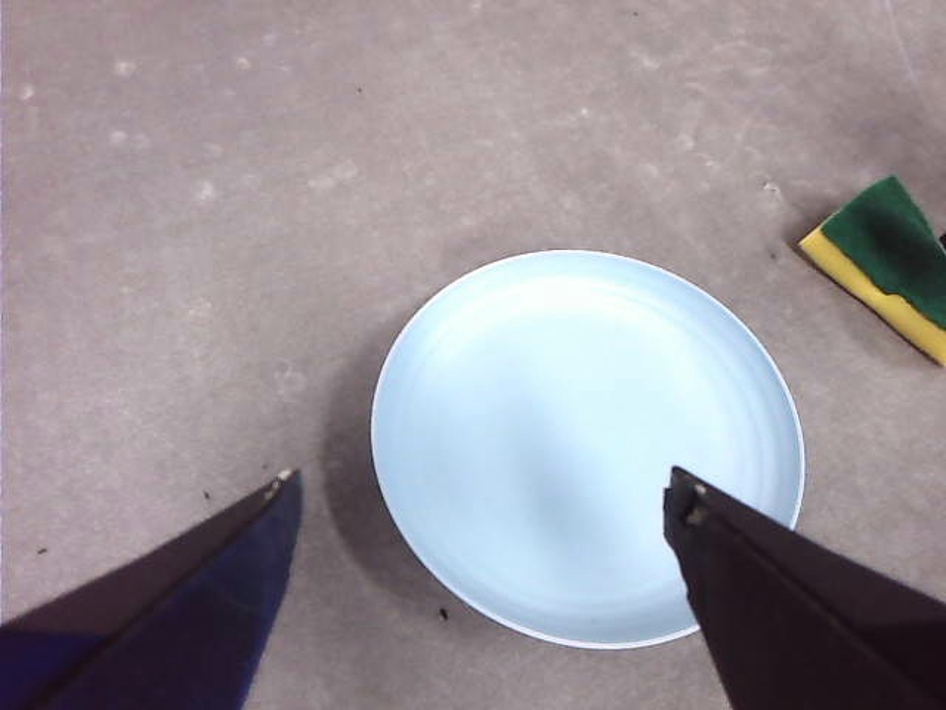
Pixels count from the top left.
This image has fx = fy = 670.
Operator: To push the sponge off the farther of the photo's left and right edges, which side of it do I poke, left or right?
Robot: right
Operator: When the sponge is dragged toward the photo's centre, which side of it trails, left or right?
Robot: right
